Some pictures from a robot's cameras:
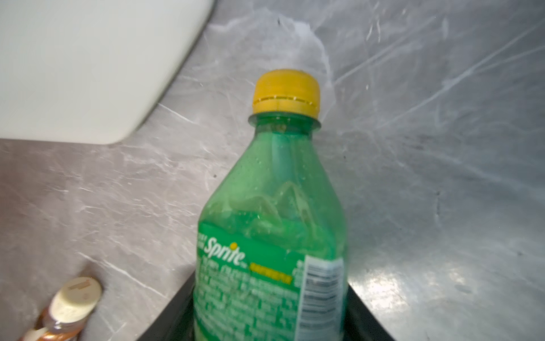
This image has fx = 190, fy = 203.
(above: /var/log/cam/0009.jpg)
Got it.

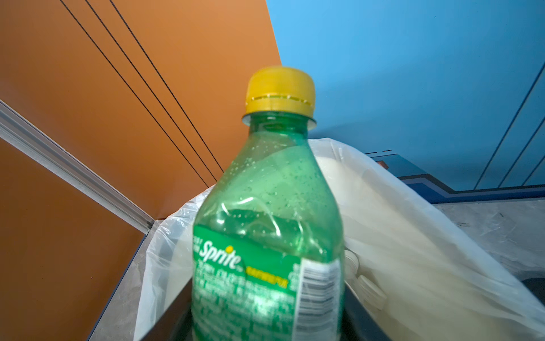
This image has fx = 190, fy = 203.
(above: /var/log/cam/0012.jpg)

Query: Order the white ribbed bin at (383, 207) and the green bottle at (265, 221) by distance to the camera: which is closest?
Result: the green bottle
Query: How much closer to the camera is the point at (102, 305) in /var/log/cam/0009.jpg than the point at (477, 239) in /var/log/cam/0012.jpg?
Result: 15.8 cm
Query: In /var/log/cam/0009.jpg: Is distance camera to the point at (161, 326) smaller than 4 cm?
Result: no
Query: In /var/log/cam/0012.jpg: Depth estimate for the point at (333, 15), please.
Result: 23.6 cm
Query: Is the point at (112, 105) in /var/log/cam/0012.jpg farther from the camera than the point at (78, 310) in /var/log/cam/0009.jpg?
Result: yes
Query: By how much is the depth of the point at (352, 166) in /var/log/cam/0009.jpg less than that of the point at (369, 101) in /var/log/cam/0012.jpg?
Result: 17.9 cm
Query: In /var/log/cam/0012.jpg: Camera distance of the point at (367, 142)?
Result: 35.8 cm
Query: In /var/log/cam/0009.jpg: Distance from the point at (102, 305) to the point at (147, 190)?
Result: 12.5 cm
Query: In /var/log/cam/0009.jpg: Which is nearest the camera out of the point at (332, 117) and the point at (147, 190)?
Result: the point at (332, 117)
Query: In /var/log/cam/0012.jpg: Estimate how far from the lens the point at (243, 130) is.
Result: 37.8 cm
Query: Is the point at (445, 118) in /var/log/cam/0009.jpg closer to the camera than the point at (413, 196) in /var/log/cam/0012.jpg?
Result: yes
